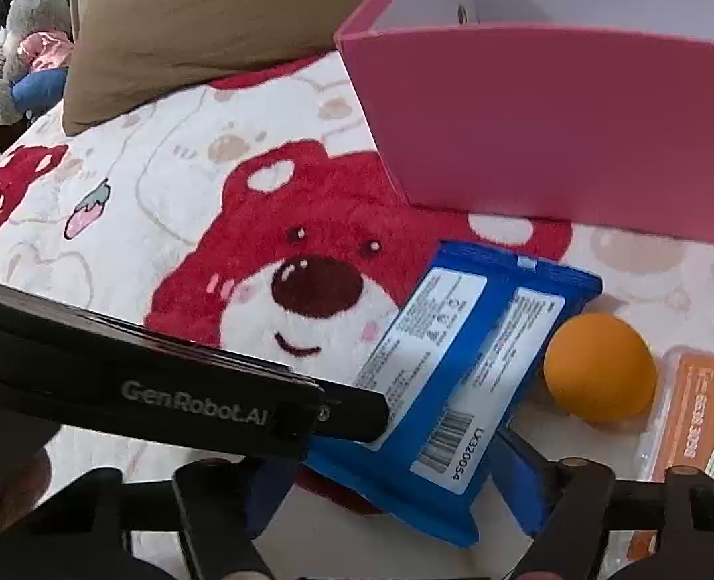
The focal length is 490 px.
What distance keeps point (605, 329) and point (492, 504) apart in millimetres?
76

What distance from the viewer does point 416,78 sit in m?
0.200

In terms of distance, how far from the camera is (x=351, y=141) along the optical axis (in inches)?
13.14

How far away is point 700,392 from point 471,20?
1.049 feet

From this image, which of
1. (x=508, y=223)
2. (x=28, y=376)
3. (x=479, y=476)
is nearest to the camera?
(x=28, y=376)

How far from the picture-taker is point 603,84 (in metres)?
0.162

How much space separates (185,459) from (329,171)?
0.200 meters

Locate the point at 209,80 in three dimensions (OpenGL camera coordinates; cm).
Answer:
(-16.3, 23.0, -49.7)

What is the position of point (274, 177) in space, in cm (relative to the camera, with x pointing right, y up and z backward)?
(-5.8, 7.9, -34.1)

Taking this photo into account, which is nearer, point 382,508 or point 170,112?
point 382,508

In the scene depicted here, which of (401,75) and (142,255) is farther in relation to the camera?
(142,255)

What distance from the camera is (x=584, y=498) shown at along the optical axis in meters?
0.074

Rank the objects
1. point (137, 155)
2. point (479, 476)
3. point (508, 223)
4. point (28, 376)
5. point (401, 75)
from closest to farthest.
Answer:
point (28, 376) → point (479, 476) → point (401, 75) → point (508, 223) → point (137, 155)

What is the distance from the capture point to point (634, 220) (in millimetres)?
212

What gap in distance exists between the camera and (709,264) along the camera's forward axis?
0.194 m

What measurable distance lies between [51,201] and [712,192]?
57.8 centimetres

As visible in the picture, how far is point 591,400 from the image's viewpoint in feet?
0.511

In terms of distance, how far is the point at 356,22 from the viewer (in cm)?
21.2

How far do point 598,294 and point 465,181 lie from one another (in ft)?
0.288

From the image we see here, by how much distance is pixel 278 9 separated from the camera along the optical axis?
1.370 ft

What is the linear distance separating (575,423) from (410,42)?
165 millimetres

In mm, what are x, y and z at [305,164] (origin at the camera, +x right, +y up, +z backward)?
(-36, 87, -337)

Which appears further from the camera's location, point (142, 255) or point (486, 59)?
point (142, 255)
